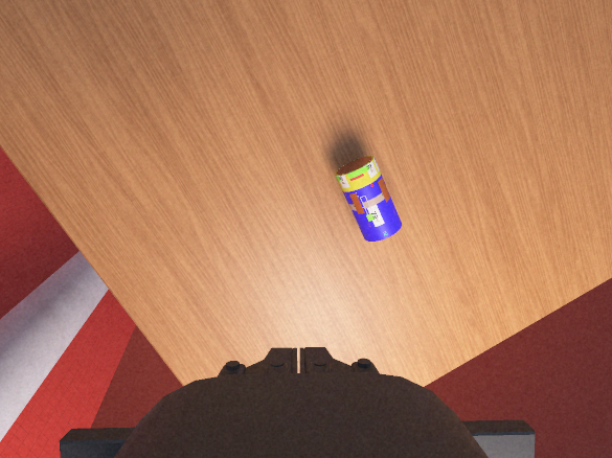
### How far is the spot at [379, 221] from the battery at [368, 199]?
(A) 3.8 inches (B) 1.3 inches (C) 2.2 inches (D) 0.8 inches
(D)

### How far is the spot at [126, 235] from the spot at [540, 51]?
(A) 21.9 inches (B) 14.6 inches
(B)

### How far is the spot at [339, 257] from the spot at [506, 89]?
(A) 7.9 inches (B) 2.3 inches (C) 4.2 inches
(A)

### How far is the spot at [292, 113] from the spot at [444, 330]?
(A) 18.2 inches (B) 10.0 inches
(B)

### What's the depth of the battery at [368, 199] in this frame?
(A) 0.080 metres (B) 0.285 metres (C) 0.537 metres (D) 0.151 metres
(B)

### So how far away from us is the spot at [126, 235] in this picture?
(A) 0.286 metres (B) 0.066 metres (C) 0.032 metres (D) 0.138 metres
(A)

